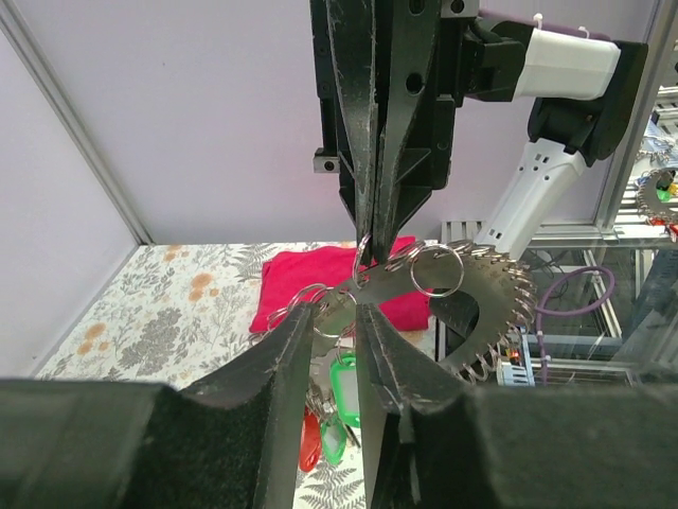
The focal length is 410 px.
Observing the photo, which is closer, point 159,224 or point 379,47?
point 379,47

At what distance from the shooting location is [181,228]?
39.30 inches

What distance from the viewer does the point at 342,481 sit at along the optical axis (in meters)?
0.51

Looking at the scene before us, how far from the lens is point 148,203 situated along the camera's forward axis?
961mm

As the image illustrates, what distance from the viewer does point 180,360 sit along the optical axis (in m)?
0.70

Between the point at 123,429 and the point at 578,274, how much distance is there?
808 mm

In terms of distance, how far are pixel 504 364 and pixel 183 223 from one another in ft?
2.52

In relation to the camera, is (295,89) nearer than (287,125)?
Yes

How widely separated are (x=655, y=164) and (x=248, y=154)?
86.4 cm

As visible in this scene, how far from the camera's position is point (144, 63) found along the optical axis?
0.74 m

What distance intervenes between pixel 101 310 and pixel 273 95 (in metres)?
0.56

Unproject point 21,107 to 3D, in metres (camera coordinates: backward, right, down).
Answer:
(-0.745, -0.587, -0.280)

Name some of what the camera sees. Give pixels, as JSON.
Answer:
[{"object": "keys", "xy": [341, 380]}]

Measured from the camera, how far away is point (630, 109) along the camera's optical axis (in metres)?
0.46

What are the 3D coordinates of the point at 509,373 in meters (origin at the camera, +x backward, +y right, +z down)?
(-0.582, 0.238, 0.161)

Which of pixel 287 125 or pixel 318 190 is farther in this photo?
pixel 318 190

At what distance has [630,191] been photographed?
82.5 centimetres

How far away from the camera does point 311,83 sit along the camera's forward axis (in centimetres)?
71.6
